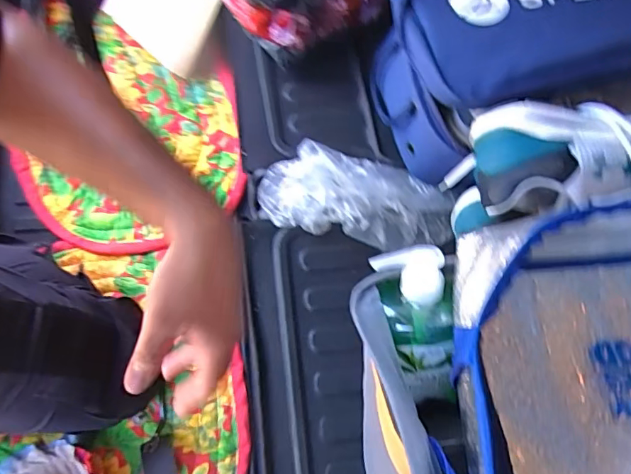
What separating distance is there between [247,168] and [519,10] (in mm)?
379

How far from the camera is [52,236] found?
0.798m

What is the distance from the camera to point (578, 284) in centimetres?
44.4

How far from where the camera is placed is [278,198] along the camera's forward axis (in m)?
0.614

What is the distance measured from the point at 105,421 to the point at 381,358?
430mm

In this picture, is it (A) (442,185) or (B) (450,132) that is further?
(A) (442,185)

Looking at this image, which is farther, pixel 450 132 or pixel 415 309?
pixel 450 132

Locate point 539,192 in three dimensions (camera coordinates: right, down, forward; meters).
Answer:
(0.223, -0.044, 0.486)

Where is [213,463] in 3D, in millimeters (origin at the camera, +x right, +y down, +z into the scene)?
(-142, 315, 687)

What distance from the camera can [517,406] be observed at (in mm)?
382

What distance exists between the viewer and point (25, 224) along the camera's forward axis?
80.1 cm

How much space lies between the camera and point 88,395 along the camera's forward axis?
58.1cm

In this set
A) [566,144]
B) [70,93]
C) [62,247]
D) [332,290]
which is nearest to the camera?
[70,93]

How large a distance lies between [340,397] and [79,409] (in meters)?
0.315

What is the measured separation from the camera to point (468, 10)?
0.550 metres

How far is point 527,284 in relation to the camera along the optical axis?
43.7 centimetres

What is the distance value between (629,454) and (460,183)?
1.113 feet

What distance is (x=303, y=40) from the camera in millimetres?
638

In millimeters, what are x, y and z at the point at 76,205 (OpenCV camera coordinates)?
(-383, -50, 801)

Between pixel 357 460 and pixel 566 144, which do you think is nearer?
pixel 566 144

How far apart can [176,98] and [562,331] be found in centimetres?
70.7

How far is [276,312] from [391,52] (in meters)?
0.363

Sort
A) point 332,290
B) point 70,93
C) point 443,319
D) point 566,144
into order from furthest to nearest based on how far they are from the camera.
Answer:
point 332,290
point 566,144
point 443,319
point 70,93
